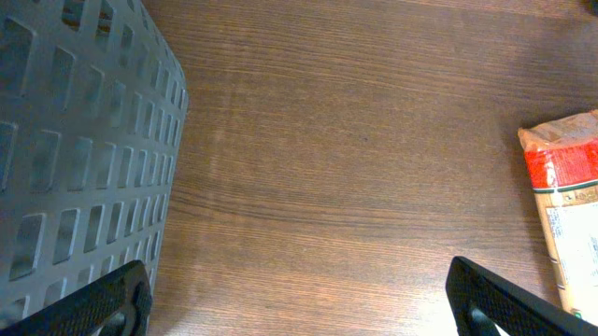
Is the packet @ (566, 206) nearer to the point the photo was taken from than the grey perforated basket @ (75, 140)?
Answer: no
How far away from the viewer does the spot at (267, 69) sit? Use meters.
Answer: 0.351 meters
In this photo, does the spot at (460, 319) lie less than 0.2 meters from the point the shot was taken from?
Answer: yes
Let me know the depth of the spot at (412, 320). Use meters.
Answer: 0.334 meters
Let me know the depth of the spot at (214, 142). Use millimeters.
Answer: 346 millimeters
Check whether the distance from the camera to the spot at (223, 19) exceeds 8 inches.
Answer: yes
